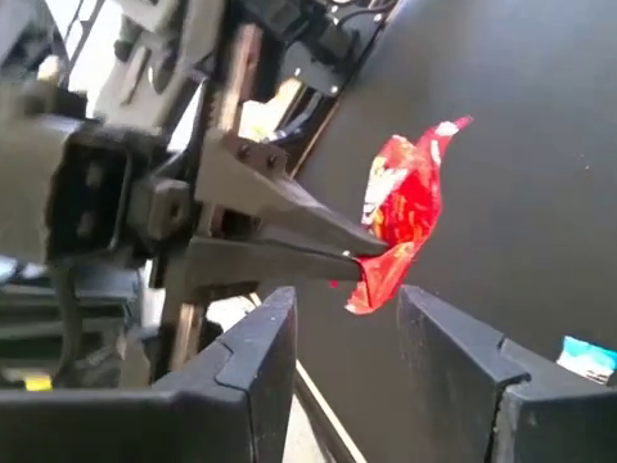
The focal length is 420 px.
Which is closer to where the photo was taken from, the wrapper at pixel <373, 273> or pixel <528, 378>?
Pixel <528, 378>
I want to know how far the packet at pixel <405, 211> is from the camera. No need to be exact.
15 cm
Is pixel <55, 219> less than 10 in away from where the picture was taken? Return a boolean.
True
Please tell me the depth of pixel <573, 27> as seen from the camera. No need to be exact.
38 cm
